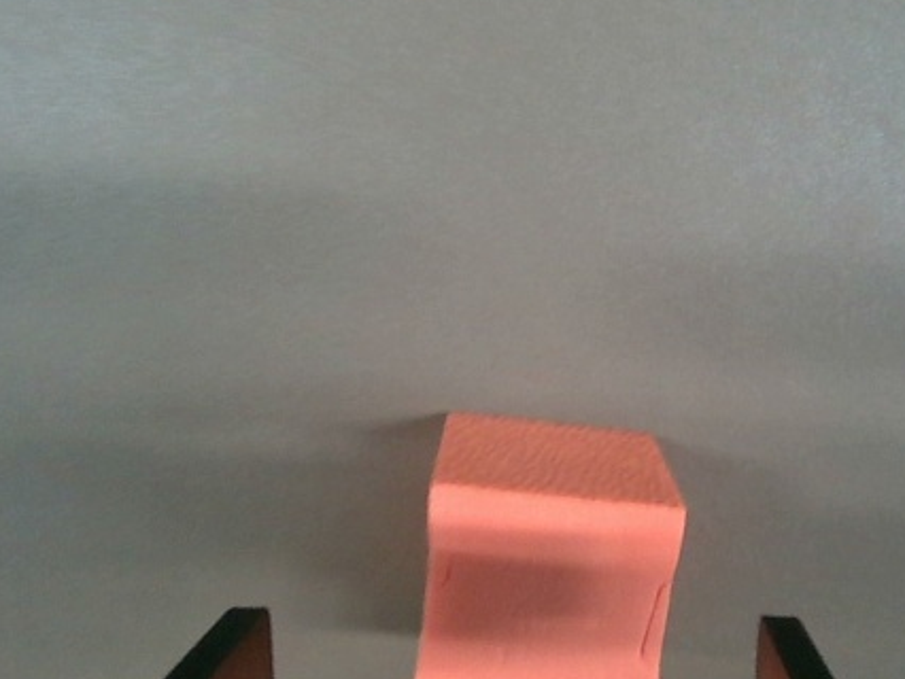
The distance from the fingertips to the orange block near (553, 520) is 1 in.
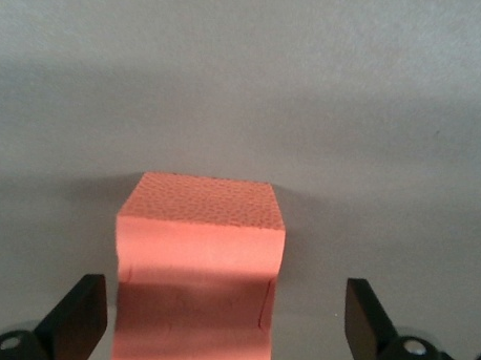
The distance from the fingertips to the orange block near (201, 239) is 2 in.
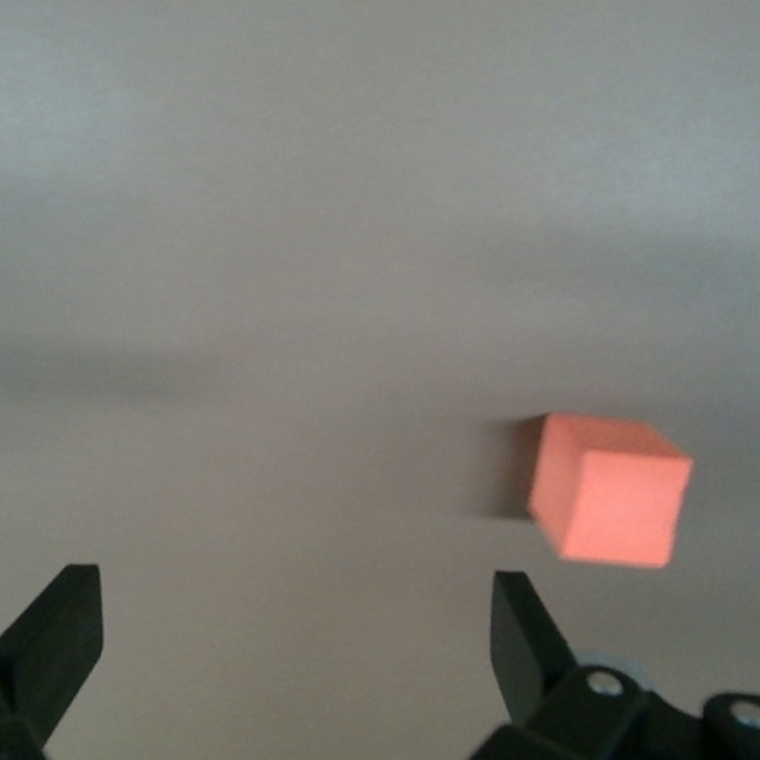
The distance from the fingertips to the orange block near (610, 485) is 9 in.
